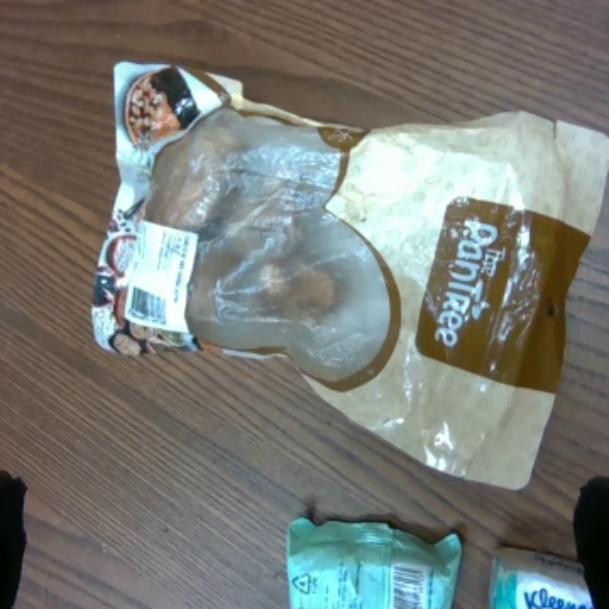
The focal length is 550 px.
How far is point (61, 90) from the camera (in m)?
0.308
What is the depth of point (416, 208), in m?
0.227
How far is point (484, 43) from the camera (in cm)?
24.8
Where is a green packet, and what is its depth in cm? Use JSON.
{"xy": [364, 565], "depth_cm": 24.7}
